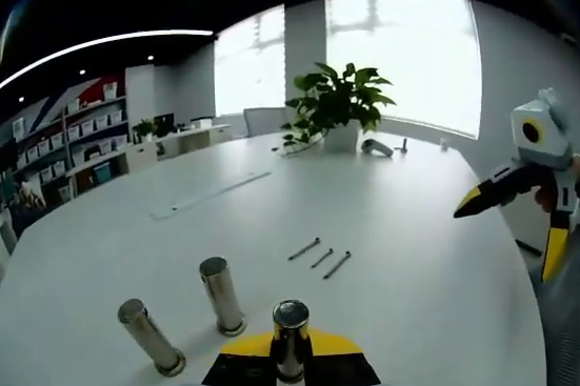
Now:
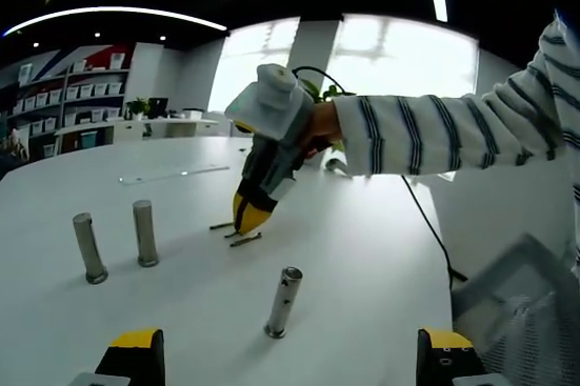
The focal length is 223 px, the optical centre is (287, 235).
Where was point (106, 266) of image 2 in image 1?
[178, 347]
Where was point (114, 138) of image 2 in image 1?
[129, 165]
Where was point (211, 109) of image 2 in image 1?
[219, 114]
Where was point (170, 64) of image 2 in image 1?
[165, 81]
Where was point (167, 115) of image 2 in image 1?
[177, 129]
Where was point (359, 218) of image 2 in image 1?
[425, 205]
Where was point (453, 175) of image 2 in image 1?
[477, 133]
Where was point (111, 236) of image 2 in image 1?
[166, 296]
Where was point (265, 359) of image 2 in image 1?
out of view
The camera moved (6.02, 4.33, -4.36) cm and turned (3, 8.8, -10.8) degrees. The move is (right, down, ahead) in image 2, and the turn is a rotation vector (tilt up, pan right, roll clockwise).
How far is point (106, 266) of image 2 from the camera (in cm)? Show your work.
In image 1: (178, 347)
Lens distortion: too large to triangulate
Estimated depth: about 17.1 cm
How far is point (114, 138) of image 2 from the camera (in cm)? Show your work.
In image 1: (129, 165)
Lens distortion: too large to triangulate
Estimated depth: about 183.6 cm
